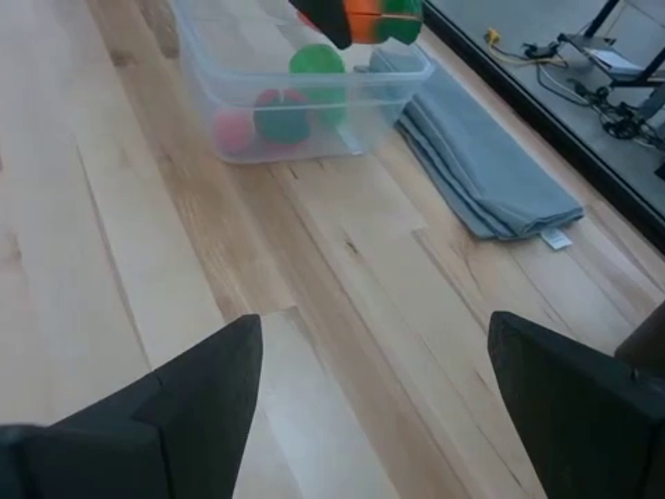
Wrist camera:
- For the next grasp on the cloth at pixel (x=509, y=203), shift left or shift right?
- Right
- tcp to the cloth along the approach axis, how far
In inches, please.
- 10.6 inches
